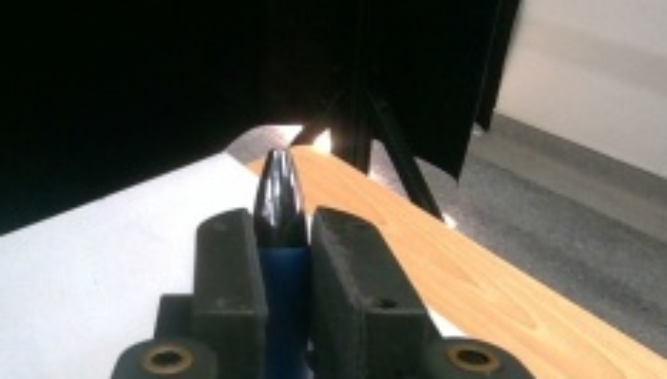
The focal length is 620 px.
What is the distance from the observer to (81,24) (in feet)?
3.103

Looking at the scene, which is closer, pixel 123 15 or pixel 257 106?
pixel 123 15

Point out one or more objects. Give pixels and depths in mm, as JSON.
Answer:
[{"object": "blue pen", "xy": [280, 357], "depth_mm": 90}]

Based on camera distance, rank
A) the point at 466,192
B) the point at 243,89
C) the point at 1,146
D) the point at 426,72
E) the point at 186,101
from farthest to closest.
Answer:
the point at 466,192 → the point at 426,72 → the point at 243,89 → the point at 186,101 → the point at 1,146

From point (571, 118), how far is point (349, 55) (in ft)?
2.204

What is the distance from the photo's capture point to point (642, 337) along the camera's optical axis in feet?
4.277

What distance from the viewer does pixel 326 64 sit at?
4.895ft

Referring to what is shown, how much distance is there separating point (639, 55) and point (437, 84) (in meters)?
0.533

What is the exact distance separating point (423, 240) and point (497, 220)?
114.9cm

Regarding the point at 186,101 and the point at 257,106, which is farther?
the point at 257,106

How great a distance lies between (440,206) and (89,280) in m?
1.316

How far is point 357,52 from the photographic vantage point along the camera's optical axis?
1.443m

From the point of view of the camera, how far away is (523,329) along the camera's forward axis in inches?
17.04

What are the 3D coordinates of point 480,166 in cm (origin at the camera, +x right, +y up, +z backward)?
(39.5, 6.0, -181.7)

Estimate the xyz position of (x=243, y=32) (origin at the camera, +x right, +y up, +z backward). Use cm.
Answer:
(-17.9, 30.7, -122.4)

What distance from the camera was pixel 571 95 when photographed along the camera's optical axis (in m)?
1.744

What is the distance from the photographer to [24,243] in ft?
1.457

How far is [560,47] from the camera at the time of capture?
171.7 cm
